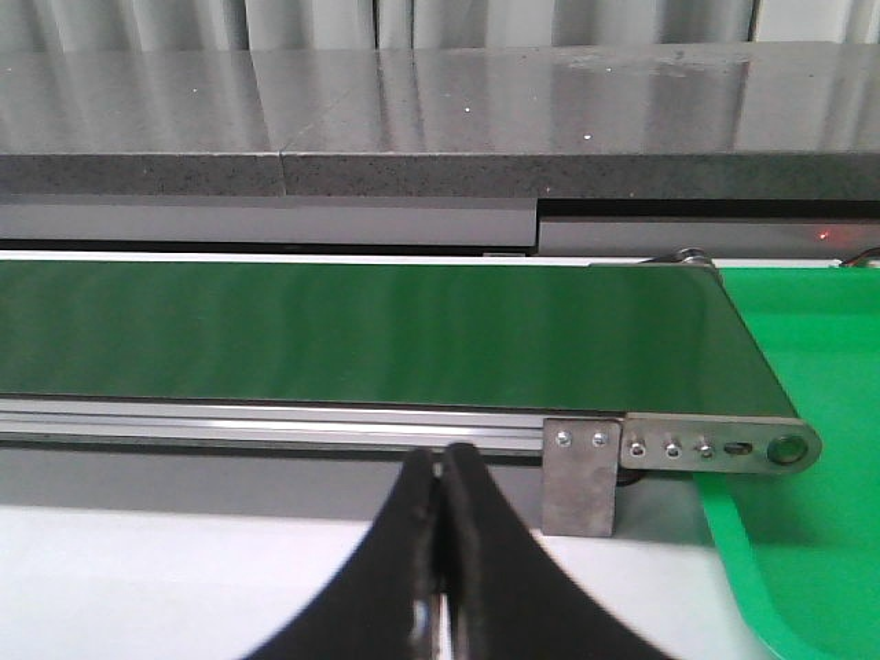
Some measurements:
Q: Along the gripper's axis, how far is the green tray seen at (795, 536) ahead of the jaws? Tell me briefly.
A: Around 16.8 cm forward.
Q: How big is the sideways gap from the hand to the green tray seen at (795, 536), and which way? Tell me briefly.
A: Probably 16.5 cm to the right.
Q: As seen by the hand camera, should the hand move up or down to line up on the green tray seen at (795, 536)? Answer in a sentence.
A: The gripper should go down.
